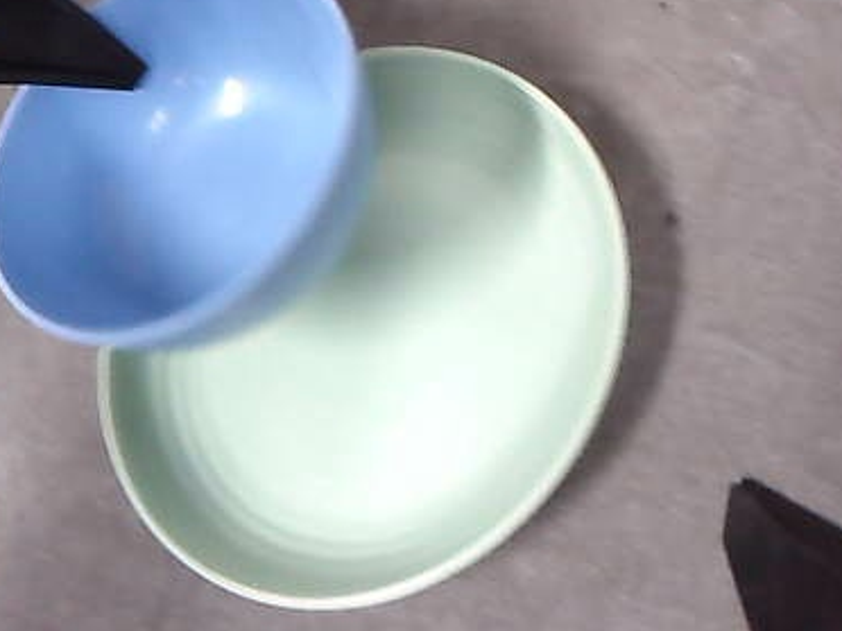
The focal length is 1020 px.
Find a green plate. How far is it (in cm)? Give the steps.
Position in the image: (336, 455)
Edge pixels: (199, 572), (578, 134)
Span in the image = √((578 - 199)² + (572 - 134)²) = 579 px
Physical span ≈ 19.1 cm
Depth = focal length × physical span / span in the image = 1020 × 19.1 / 579 = 33.6 cm
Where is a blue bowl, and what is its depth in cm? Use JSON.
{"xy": [155, 215], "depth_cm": 36.8}
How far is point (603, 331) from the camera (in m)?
0.314
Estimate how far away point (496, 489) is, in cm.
32.1
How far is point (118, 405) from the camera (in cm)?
37.6
